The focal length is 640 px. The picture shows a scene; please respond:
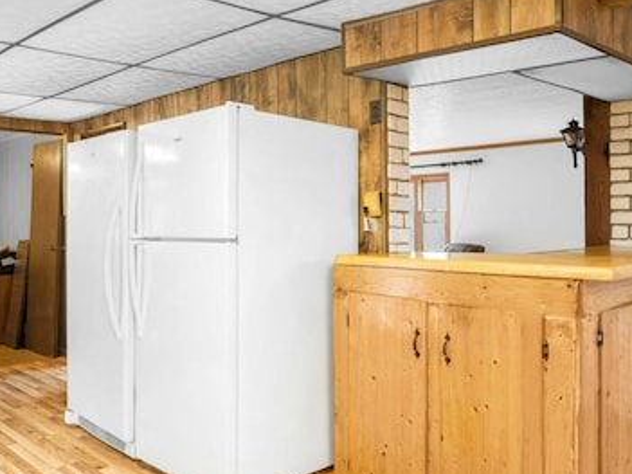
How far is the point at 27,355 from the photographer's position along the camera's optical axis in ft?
20.9

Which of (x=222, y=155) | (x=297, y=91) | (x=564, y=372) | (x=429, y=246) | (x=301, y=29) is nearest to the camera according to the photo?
(x=564, y=372)

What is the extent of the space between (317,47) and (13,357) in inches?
178

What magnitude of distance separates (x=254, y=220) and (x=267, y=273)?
0.24 metres

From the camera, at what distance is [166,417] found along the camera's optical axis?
3.10 metres

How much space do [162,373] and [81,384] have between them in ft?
3.29

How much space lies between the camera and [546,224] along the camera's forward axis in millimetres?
8456

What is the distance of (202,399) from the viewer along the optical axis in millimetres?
2870

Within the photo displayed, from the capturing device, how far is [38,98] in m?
4.98

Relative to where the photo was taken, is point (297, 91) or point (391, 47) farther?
point (297, 91)

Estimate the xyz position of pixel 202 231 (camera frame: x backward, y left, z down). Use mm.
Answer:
(-2886, 497, -19)

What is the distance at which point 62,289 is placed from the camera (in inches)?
246

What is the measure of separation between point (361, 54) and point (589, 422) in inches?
76.6

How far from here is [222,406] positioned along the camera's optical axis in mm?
2764

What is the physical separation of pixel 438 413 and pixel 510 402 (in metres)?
0.33

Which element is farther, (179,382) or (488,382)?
(179,382)

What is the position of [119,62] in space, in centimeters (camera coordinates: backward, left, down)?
(-397, 116, -103)

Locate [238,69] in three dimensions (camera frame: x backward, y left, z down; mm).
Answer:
(-4165, 479, -1050)

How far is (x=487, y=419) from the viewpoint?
226 centimetres

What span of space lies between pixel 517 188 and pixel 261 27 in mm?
6277

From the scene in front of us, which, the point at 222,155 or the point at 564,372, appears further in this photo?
the point at 222,155

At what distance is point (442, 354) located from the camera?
94.7 inches

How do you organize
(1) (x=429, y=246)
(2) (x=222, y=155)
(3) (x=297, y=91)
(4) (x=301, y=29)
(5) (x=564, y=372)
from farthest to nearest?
(1) (x=429, y=246) → (3) (x=297, y=91) → (4) (x=301, y=29) → (2) (x=222, y=155) → (5) (x=564, y=372)
